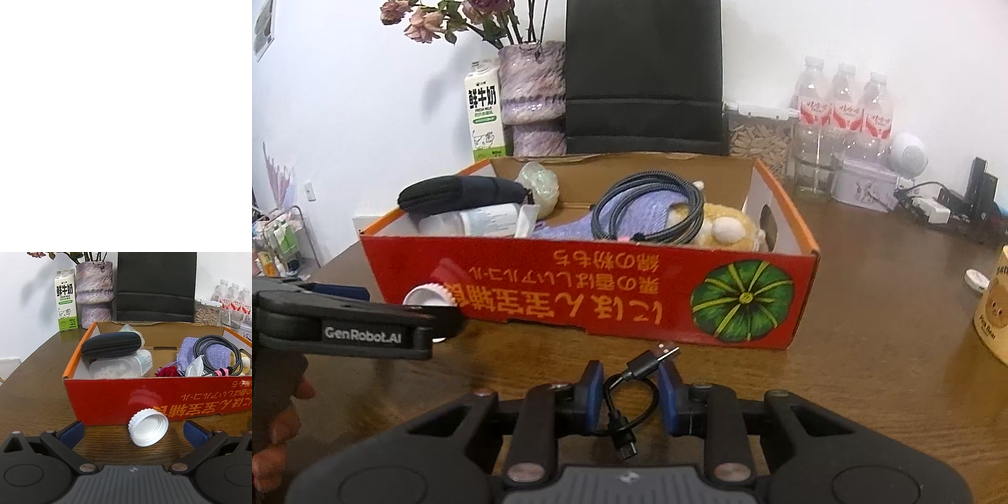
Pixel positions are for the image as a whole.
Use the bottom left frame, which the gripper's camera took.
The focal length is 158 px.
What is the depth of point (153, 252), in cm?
35.8
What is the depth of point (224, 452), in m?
0.081
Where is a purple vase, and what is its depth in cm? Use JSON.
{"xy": [94, 295], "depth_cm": 42.6}
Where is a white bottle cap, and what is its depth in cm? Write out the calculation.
Location: (148, 427)
Endpoints: (131, 439), (163, 414)
Size in the image = sqrt((163 - 131)^2 + (439 - 414)^2) = 41 px
Real size: about 4.1 cm
Depth = focal length * real size / size in the image = 158 * 4.1 / 41 = 15.8 cm
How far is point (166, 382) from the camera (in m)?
0.144
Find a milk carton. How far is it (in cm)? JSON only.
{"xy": [66, 303], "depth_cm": 46.2}
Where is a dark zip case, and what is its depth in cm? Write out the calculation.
Location: (112, 344)
Endpoints: (81, 349), (141, 341)
Size in the image = sqrt((141 - 81)^2 + (349 - 341)^2) = 61 px
Real size: about 7.0 cm
Depth = focal length * real size / size in the image = 158 * 7.0 / 61 = 18.1 cm
